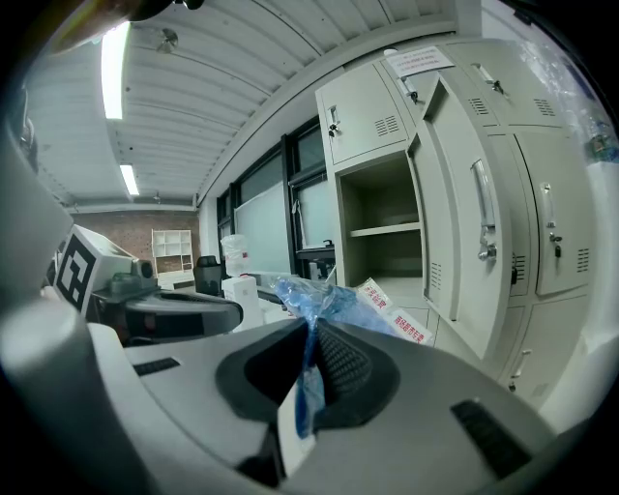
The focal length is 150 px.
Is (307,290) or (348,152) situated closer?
(307,290)

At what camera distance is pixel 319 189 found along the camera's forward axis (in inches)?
57.76

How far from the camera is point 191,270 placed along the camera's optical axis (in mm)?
3390

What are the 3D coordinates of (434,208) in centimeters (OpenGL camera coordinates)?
(27.6, 8.8, -26.8)

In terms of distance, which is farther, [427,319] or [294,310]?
[427,319]

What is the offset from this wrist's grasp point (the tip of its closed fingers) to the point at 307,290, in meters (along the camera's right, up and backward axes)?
(0.002, 0.016, -0.016)

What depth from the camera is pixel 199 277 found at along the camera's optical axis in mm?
1930

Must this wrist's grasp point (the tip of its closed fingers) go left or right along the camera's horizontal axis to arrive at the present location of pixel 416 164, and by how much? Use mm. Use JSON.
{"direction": "right", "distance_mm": 290}

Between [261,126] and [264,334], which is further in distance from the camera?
[261,126]

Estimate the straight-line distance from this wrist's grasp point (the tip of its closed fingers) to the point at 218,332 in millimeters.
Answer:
85

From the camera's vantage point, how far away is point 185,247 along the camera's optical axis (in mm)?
3320

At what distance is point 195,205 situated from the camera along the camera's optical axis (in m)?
3.507

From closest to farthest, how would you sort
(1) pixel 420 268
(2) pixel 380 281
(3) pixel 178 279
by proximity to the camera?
(2) pixel 380 281, (1) pixel 420 268, (3) pixel 178 279

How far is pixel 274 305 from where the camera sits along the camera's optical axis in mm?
1860

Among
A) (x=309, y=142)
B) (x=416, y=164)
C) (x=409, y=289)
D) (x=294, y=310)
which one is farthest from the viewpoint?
(x=309, y=142)

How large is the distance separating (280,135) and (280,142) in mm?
114

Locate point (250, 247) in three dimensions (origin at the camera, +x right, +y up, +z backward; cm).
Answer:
(-106.6, -1.0, -239.0)

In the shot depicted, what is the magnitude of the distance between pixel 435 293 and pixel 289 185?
1.677m

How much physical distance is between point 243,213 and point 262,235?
0.799m

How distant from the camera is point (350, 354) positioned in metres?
0.067

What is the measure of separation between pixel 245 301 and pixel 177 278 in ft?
11.235

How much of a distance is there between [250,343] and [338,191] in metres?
0.510

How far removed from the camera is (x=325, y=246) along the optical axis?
1437 millimetres

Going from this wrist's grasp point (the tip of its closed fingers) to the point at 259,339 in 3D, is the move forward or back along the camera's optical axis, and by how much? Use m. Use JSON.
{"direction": "back", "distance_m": 0.039}

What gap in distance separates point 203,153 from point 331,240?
2720 millimetres

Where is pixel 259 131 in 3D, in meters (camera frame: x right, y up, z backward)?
(-0.694, 1.523, -1.573)

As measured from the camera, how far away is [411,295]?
0.375 metres
